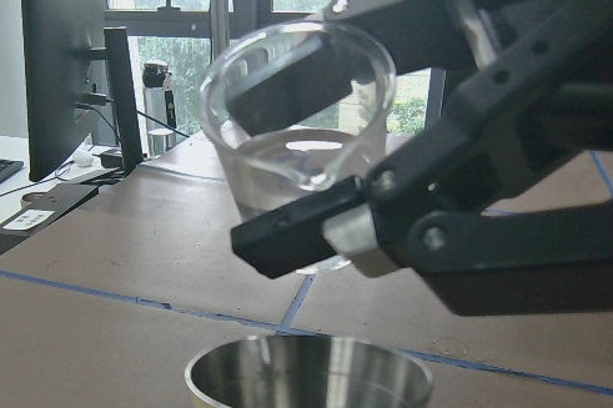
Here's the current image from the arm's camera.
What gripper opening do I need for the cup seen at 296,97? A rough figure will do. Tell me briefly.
Width-wise, the cup seen at 296,97 comes in at 5 cm.

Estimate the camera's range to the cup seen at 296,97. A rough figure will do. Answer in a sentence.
The photo places the cup seen at 296,97 at a depth of 17 cm.

